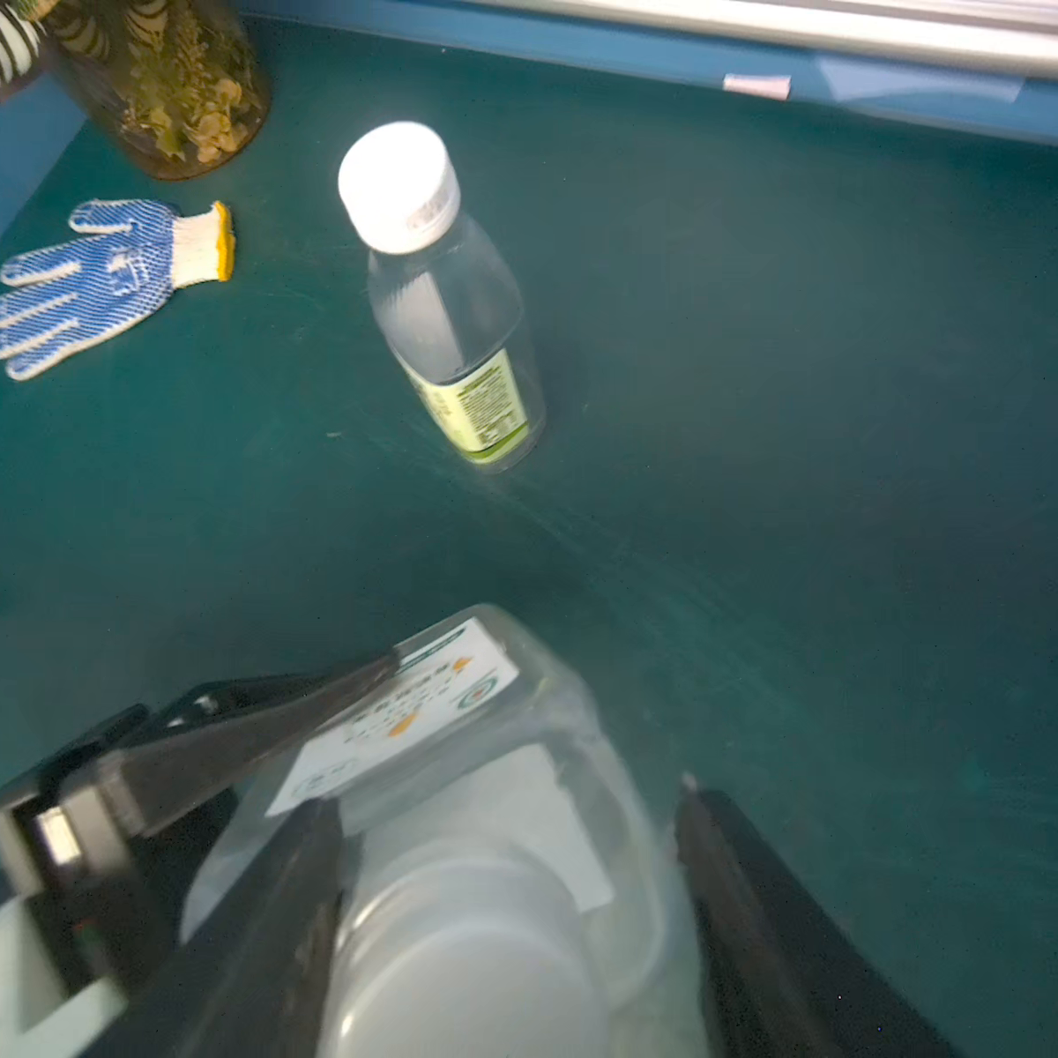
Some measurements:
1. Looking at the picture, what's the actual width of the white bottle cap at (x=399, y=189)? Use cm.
roughly 3.9 cm
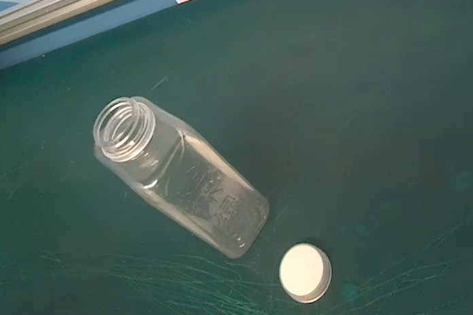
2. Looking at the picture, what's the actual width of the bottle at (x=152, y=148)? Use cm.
roughly 5.5 cm
